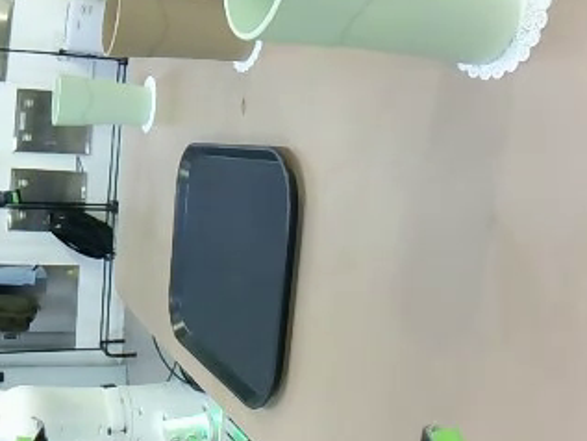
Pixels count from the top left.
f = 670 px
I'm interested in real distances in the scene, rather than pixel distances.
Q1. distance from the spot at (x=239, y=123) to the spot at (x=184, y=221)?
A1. About 20.1 cm.

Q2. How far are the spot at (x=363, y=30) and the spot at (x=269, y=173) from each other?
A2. Roughly 34.1 cm in a straight line.

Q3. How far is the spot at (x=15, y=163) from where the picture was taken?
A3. 412.4 cm or so.

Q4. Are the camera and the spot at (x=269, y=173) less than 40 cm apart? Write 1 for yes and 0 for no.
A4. 0

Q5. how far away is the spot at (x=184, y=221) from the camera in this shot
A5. 89.7 cm from the camera.

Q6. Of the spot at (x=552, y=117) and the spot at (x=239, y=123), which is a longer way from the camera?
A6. The spot at (x=239, y=123), by depth.

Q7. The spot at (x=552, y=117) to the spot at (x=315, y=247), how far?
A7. Around 27.6 cm.

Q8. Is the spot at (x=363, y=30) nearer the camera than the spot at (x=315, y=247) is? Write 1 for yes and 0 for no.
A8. 1

